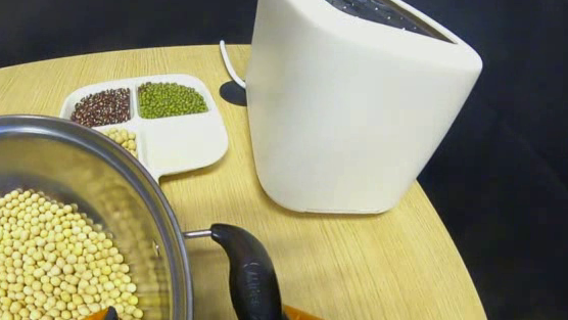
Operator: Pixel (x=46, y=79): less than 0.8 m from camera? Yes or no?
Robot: yes
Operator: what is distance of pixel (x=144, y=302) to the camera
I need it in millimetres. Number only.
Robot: 143
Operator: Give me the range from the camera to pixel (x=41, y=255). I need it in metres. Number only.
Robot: 0.148
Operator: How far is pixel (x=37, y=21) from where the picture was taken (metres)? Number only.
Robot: 0.362
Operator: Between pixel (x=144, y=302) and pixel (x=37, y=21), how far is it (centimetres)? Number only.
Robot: 50.3
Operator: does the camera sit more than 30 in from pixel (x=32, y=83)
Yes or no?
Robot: no
